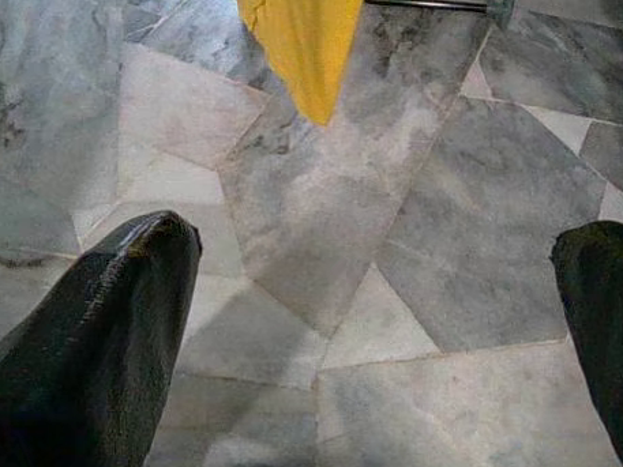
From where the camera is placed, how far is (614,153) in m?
0.969

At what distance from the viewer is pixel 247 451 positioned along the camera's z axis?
70.2 centimetres

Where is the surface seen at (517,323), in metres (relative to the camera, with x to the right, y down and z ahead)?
(0.303, 0.133, 0.799)

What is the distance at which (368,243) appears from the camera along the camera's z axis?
2.817 ft

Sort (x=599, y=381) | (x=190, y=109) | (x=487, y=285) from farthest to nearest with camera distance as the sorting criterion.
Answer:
(x=190, y=109)
(x=487, y=285)
(x=599, y=381)

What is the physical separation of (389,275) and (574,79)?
1.939ft

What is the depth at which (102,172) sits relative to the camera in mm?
912

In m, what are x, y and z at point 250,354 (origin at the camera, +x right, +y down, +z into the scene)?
(-0.084, 0.168, 0.764)

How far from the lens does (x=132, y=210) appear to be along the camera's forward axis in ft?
2.878

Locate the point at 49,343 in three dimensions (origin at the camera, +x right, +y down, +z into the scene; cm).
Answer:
(-2.9, 1.2, 6.1)

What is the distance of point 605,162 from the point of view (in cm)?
95.8

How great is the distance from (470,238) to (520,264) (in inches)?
3.32

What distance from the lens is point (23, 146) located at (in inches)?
36.79

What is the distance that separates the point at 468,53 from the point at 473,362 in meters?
0.637

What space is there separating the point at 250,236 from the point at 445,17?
0.661 metres

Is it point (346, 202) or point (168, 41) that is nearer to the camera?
point (346, 202)

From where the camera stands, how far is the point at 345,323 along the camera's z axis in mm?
791

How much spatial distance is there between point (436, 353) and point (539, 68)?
64.4cm

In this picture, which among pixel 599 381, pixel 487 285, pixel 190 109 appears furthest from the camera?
pixel 190 109

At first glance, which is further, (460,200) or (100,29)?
(100,29)

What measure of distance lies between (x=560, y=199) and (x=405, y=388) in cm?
43.1

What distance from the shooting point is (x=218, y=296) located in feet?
2.647
